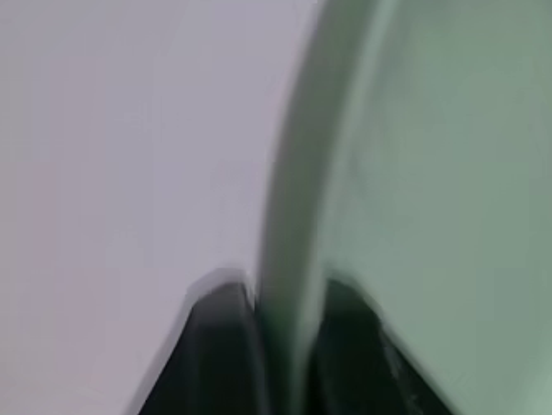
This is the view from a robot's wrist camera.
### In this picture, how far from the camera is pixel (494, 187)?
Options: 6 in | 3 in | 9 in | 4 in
6 in

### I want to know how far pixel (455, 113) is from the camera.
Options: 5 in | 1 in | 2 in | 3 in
5 in

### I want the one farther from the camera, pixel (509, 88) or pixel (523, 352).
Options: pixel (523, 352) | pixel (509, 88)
pixel (523, 352)

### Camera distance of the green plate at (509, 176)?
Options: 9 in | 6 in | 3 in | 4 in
6 in

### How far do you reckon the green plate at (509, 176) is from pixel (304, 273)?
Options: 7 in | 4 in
4 in

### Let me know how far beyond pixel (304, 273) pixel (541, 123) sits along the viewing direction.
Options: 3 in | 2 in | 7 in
3 in

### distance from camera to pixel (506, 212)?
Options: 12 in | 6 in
6 in

